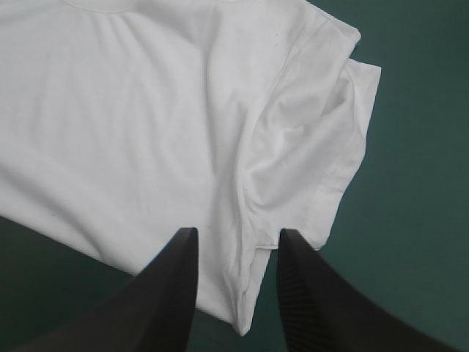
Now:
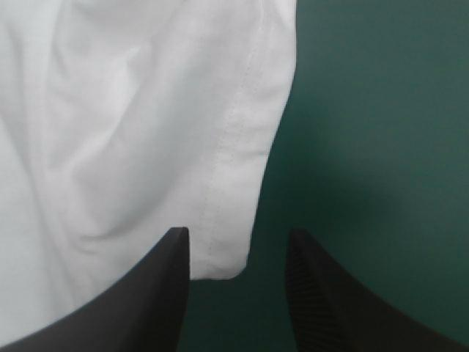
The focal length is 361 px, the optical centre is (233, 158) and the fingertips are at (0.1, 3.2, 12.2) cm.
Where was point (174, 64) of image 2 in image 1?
[318, 137]
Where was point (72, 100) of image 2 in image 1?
[264, 141]
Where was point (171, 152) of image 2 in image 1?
[300, 177]
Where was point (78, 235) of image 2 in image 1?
[252, 201]
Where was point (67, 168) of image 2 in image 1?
[249, 171]
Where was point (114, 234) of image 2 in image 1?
[266, 207]
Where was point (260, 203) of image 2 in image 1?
[336, 215]
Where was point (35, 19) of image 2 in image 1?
[254, 103]
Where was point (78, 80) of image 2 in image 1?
[270, 133]
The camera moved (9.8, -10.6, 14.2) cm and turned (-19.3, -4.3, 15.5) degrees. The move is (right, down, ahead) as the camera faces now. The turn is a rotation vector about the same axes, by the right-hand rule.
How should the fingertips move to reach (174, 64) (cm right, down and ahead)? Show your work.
Same point in image 1: (318, 137)
Lens distortion: small
With the camera's turn undone = (318, 137) rotated by (19.3, 4.3, -15.5) degrees = (329, -23)
Disparity in x = 329 − 174 = 155 px
Pixels from centre = 329 − 233 = 96 px
Depth = (focal length × move right − pixels from centre × move ahead) ÷ disparity = (361 × 9.8 − 96 × 14.2) ÷ 155 = (3537.8 − 1363.2) ÷ 155 = 2174.6 ÷ 155 = 14.0 cm
Right of the camera = (x − centre x) × depth ÷ focal length = (174 − 233) × 14.0 ÷ 361 = -2.3 cm
Down from the camera = (y − centre y) × depth ÷ focal length = (64 − 158) × 14.0 ÷ 361 = -3.6 cm
Offset = (right, down, depth) − fingertips = (-2.3, -3.6, 14.0) − (0.1, 3.2, 12.2) = (-2.4, -6.8, 1.8) cm
Between the fingers? no
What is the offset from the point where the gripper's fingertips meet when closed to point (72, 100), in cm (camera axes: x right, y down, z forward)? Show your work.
Same point in image 1: (264, 141)
Lens distortion: small
With the camera's turn undone = (264, 141) rotated by (19.3, 4.3, -15.5) degrees = (271, 0)
Disparity in x = 271 − 72 = 199 px
Pixels from centre = 271 − 233 = 38 px
Depth = (focal length × move right − pixels from centre × move ahead) ÷ disparity = (361 × 9.8 − 38 × 14.2) ÷ 199 = (3537.8 − 539.6) ÷ 199 = 2998.2 ÷ 199 = 15.1 cm
Right of the camera = (x − centre x) × depth ÷ focal length = (72 − 233) × 15.1 ÷ 361 = -6.7 cm
Down from the camera = (y − centre y) × depth ÷ focal length = (100 − 158) × 15.1 ÷ 361 = -2.4 cm
Offset = (right, down, depth) − fingertips = (-6.7, -2.4, 15.1) − (0.1, 3.2, 12.2) = (-6.8, -5.6, 2.9) cm
Between the fingers? no
